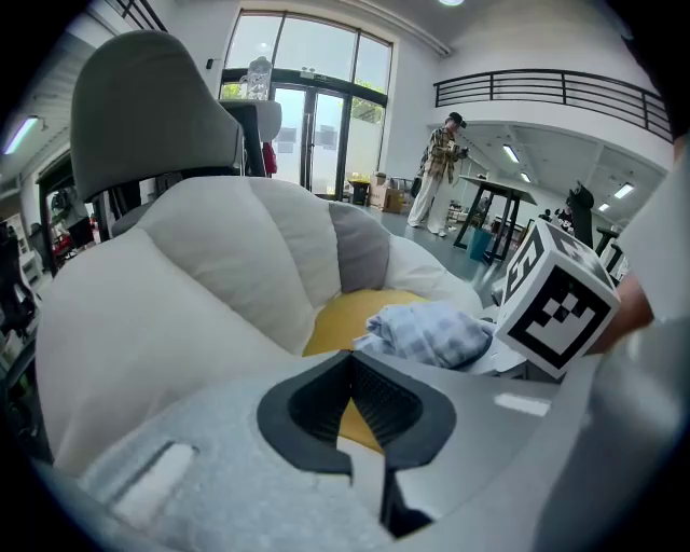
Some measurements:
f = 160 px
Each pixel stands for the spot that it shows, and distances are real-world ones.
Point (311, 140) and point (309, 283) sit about 3.512 m from each other.
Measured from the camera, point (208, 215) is 0.188 m away.
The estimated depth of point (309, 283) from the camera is 0.359 m.
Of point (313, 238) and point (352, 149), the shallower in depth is point (313, 238).
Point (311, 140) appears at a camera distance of 2.632 m.
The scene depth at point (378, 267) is 0.493 m.
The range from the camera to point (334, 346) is 0.274 m.
